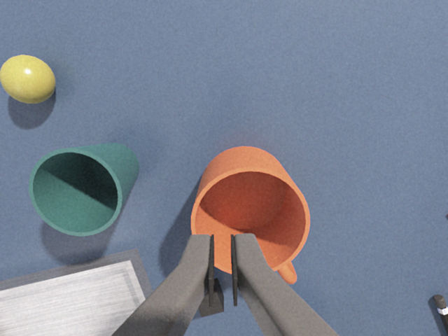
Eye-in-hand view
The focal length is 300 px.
how much do we translate the arm in the plane normal to the approach direction to target the ball
[centimetres]
Answer:
15 centimeters left, then 6 centimeters up
Within 2.7 centimeters, is the end effector aimed at the mug seen at (251, 207)? Return a boolean.
Answer:
False
How much further along its pointing direction must the tool tip go to reach the level of the mug seen at (251, 207) in centimetres?
Answer:
18 centimeters
Along the direction of approach, how far does the cup seen at (82, 186) lie ahead of the tips in centimetres?
Answer:
16 centimeters
What is the two-direction offset between the gripper axis and the cube seen at (217, 301) in centimetres?
Answer:
1 centimeter left, then 15 centimeters down
